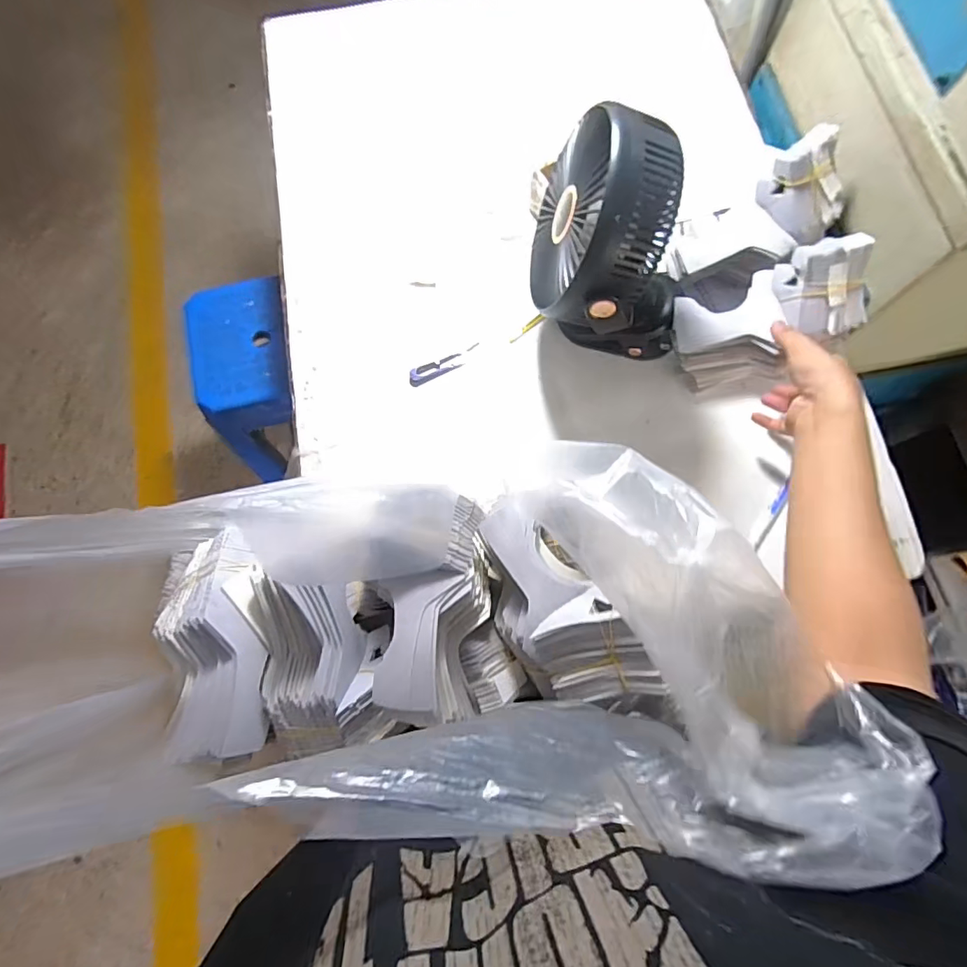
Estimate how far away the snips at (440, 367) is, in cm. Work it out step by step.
Endpoints: (409, 376), (479, 346)
Real size ≈ 10.4 cm
Size in the image = sqrt((479 - 409)^2 + (376 - 346)^2) = 76 px
Focal length ≈ 510 px
Distance from the camera = focal length * real size / size in the image = 510 * 10.4 / 76 = 69.8 cm
